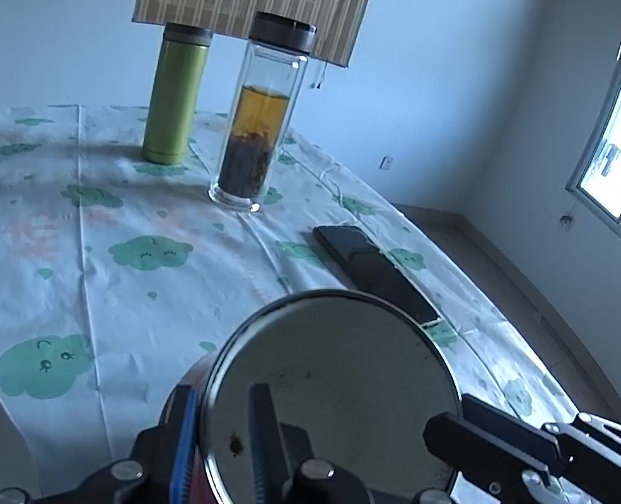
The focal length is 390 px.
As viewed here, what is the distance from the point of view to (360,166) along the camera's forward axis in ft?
8.198

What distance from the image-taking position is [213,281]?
0.306 meters

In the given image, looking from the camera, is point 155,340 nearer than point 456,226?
Yes

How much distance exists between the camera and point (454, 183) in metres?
3.095

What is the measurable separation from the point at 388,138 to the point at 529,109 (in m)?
1.543

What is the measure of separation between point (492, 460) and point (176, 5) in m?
1.883

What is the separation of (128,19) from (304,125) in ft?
3.636

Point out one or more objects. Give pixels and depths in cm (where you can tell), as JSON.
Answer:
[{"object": "green flask", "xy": [176, 96], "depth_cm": 42.5}, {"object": "red-and-white enamel bowl", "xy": [337, 404], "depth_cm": 16.3}, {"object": "glass tea bottle", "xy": [261, 114]}]

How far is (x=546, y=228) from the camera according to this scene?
109.22 inches

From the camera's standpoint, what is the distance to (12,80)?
1.174 m

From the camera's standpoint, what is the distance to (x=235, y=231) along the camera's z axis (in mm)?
379

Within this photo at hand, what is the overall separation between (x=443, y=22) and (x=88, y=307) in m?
2.682

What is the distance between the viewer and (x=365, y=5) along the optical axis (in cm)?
183.3

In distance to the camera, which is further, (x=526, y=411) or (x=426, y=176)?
(x=426, y=176)

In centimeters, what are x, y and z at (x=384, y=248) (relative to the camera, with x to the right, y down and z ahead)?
(9.4, -0.6, 48.3)

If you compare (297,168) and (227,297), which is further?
(297,168)

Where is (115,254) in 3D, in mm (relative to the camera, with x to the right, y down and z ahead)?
(-159, -1, 288)

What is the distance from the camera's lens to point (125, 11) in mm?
1292
